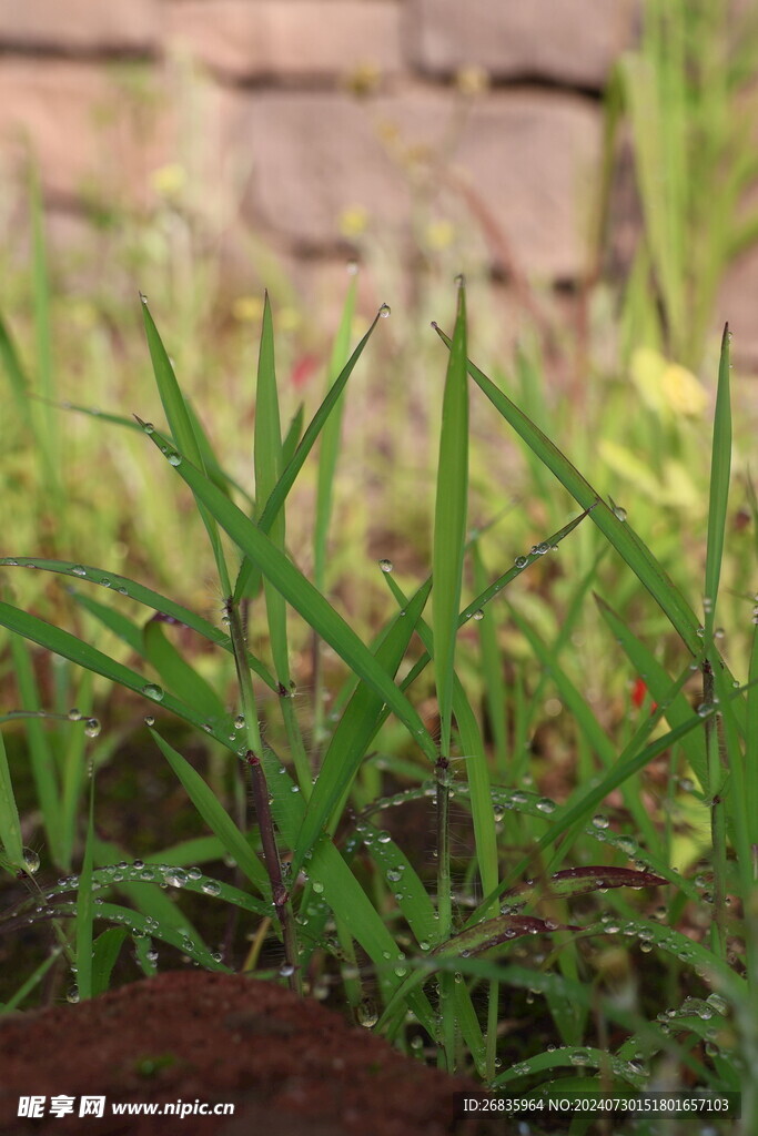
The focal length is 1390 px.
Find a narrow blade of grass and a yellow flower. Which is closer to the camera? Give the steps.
Narrow blade of grass: at (448, 520), depth ≈ 28.1 cm
Yellow flower: at (667, 385), depth ≈ 46.7 cm
Depths: 28.1 < 46.7
Closer to the camera: narrow blade of grass
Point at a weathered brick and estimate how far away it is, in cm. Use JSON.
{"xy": [485, 161], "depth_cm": 77.4}
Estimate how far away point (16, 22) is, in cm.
80.4
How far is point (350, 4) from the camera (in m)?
0.78
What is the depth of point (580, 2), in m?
0.73
